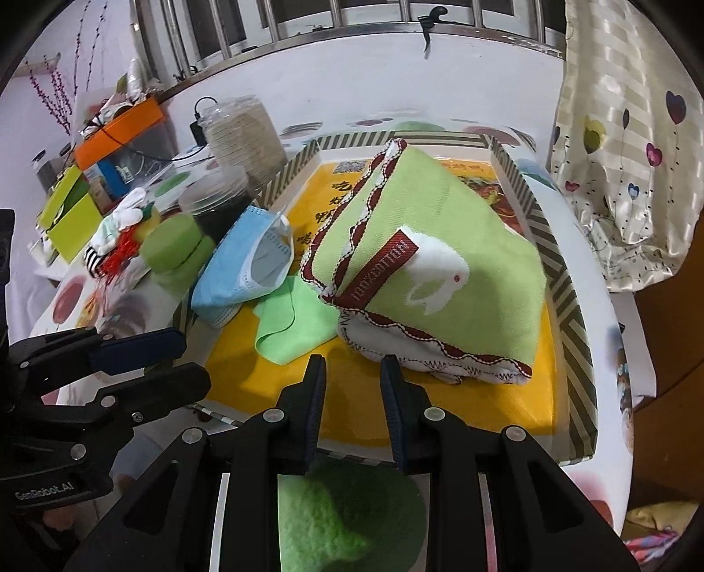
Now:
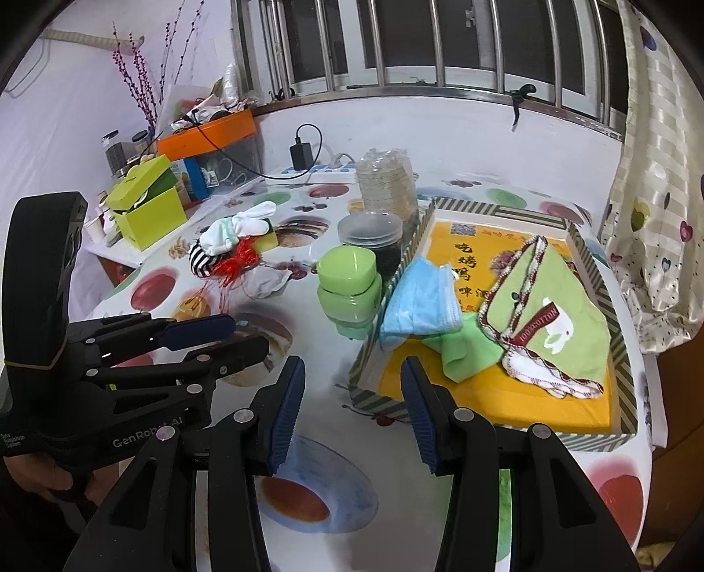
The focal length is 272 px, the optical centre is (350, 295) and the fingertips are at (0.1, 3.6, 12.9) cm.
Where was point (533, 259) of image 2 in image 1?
[380, 173]
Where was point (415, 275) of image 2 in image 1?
[238, 231]
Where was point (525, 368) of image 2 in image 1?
[371, 342]
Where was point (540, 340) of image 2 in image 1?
[396, 295]
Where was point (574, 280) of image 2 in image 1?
[472, 199]
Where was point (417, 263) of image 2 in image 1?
[246, 216]
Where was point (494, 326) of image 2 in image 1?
[322, 280]
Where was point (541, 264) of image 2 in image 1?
[391, 177]
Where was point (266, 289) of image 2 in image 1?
[137, 278]
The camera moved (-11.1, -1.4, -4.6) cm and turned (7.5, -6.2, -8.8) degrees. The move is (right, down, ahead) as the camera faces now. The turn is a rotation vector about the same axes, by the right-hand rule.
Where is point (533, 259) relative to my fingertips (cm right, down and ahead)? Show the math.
Match in image 1: (380, 173)
Lens distortion: too large to triangulate
Estimated depth ≈ 18.3 cm
Right of the camera ≈ 14.9 cm
Down from the camera ≈ -2.9 cm
From the fingertips = (right, down, depth) - fingertips = (14.9, -2.9, 18.3) - (0.1, 3.6, 12.9) = (14.8, -6.5, 5.4) cm
Would the fingertips close on that exact spot? no
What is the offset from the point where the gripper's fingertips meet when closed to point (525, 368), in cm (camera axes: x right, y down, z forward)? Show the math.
Match in image 1: (371, 342)
Lens distortion: too large to triangulate
Estimated depth ≈ 16.5 cm
Right of the camera ≈ 12.9 cm
Down from the camera ≈ 5.4 cm
From the fingertips = (right, down, depth) - fingertips = (12.9, 5.4, 16.5) - (0.1, 3.6, 12.9) = (12.8, 1.8, 3.6) cm
Would the fingertips close on that exact spot? no
